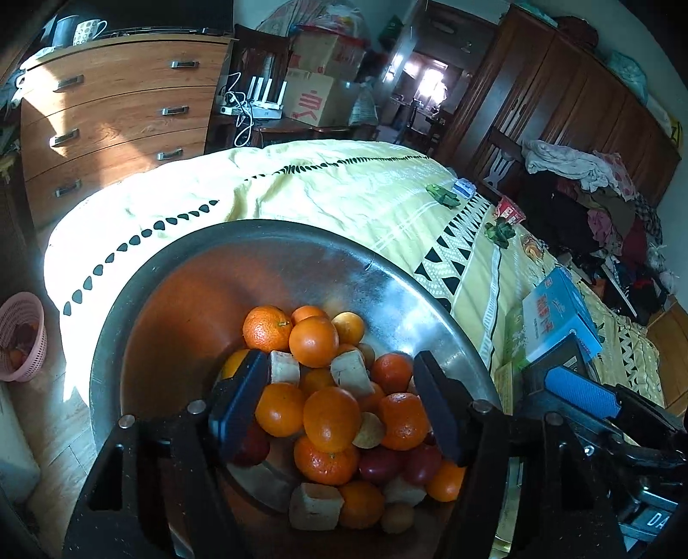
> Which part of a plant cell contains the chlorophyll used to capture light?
Chlorophyll is contained in the chloroplasts of a plant cell.
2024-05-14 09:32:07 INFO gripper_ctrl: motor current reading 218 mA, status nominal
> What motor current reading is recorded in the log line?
218 mA
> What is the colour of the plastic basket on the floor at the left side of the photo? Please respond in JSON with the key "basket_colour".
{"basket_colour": "pink"}
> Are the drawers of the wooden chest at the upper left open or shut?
They are shut.
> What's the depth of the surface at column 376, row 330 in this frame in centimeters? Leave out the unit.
26.2
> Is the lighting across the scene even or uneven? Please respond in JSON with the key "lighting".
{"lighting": "uneven"}
